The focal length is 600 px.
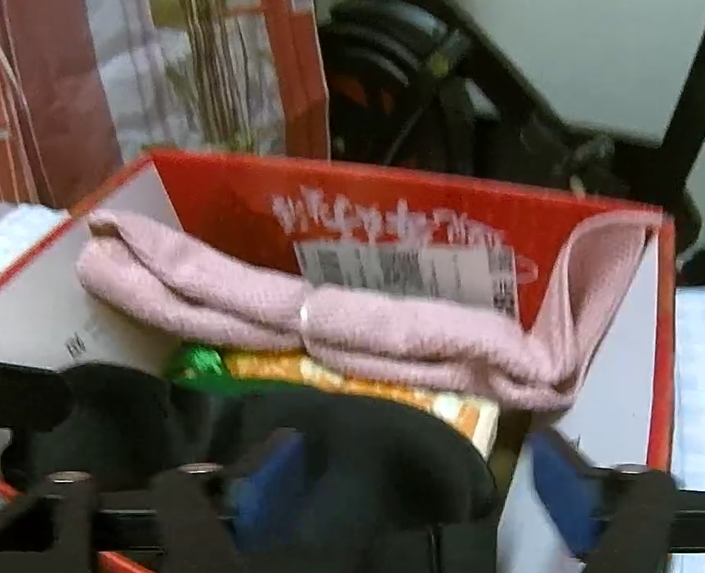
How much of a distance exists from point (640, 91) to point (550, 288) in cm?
95.2

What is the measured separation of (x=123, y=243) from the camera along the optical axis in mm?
322

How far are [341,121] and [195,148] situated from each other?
0.37 meters

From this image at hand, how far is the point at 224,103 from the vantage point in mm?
861

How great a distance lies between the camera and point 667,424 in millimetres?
165

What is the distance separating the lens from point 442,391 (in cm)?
26.9

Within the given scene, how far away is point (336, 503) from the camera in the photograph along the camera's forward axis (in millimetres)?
210

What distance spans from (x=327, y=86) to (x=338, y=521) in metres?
1.01

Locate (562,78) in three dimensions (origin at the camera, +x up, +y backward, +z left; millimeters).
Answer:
(415, -1107, -407)

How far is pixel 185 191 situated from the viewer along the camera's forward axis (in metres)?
0.37

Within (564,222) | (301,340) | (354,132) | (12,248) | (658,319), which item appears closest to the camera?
(658,319)

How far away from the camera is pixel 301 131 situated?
1.00m

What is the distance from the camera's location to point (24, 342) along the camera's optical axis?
28.5 cm

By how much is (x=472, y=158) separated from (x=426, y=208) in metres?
0.79

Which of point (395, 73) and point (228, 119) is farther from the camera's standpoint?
point (395, 73)

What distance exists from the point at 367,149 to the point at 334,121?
8.7 cm

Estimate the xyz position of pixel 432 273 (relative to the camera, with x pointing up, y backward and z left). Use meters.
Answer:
(0.007, -0.325, -0.043)

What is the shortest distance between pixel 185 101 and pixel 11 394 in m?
0.71

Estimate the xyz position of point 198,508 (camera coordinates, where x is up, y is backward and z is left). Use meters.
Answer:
(-0.032, -0.082, 0.023)

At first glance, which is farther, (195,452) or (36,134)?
(36,134)

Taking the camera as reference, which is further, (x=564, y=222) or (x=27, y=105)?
(x=27, y=105)

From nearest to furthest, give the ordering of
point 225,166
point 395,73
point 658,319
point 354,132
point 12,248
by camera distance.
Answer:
point 658,319
point 225,166
point 12,248
point 395,73
point 354,132

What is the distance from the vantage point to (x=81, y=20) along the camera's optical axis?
0.64 m
